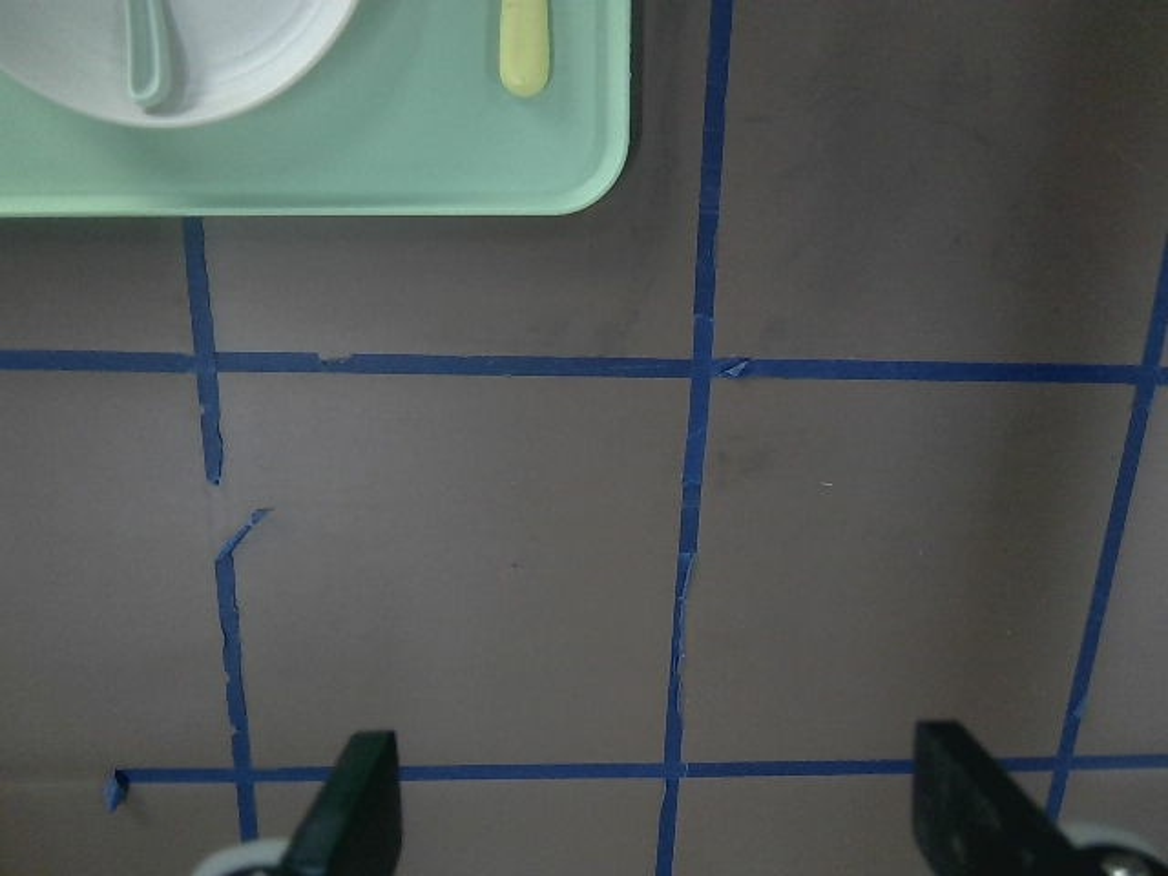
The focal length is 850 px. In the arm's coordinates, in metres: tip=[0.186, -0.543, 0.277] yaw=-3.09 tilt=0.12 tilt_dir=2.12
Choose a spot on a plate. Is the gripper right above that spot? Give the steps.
Plate: at (241, 53)
Spot straight below the gripper: (582, 440)
Error right in the image ≈ -0.144 m
Error up in the image ≈ 0.182 m
Image right, in the arm's axes = (cos(yaw), sin(yaw)) = (cos(-3.09), sin(-3.09)) = (-0.999, -0.052)
Image up, in the arm's axes = (-sin(yaw), cos(yaw)) = (0.052, -0.999)
Move = error right * image right + error up * image up = -0.144 * (-0.999, -0.052) + 0.182 * (0.052, -0.999) = (0.153, -0.174) m
Target = tip + move = (0.186, -0.543) + (0.153, -0.174) = (0.339, -0.717) m
Length of the move = sqrt(0.153^2 + (-0.174)^2) = 0.232 m
Lined up (within 0.02 m)? 0.232 >= 0.02, so no
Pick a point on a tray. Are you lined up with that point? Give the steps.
Tray: at (404, 126)
Spot straight below the gripper: (582, 440)
Error right in the image ≈ -0.077 m
Error up in the image ≈ 0.151 m
Image right, in the arm's axes = (cos(yaw), sin(yaw)) = (cos(-3.09), sin(-3.09)) = (-0.999, -0.052)
Image up, in the arm's axes = (-sin(yaw), cos(yaw)) = (0.052, -0.999)
Move = error right * image right + error up * image up = -0.077 * (-0.999, -0.052) + 0.151 * (0.052, -0.999) = (0.085, -0.147) m
Target = tip + move = (0.186, -0.543) + (0.085, -0.147) = (0.271, -0.690) m
Length of the move = sqrt(0.085^2 + (-0.147)^2) = 0.170 m
Lined up (within 0.02 m)? 0.170 >= 0.02, so no
